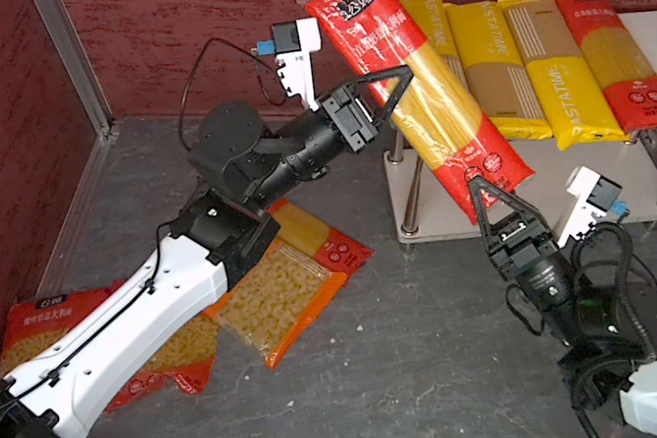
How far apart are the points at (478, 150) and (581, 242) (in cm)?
14.7
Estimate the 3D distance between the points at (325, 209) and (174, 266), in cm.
59.0
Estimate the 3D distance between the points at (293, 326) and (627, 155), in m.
0.724
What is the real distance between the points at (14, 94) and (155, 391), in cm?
53.5
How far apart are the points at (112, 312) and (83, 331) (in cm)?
2.5
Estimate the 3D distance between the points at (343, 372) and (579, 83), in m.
0.548
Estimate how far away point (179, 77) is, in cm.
119.9
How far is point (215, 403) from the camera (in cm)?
86.3
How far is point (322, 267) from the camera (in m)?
0.970
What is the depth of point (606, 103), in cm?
75.6
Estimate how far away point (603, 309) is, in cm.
53.7
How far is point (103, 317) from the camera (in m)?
0.467
